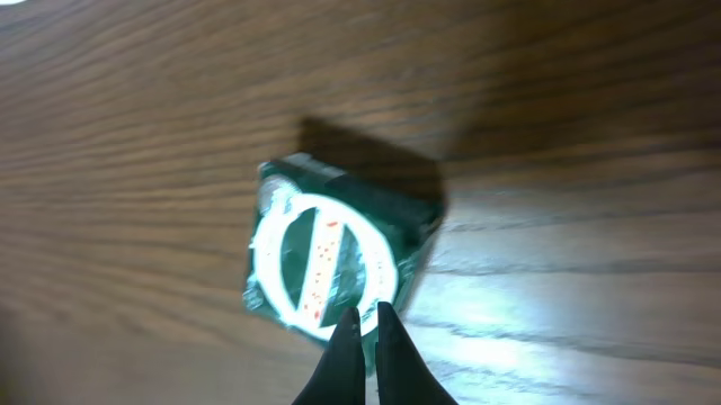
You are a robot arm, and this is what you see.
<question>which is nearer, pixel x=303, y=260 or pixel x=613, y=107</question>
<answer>pixel x=613, y=107</answer>
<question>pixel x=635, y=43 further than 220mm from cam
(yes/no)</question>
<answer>no</answer>
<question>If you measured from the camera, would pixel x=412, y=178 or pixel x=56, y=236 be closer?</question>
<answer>pixel x=412, y=178</answer>
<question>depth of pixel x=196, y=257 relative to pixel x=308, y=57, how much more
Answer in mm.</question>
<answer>55</answer>
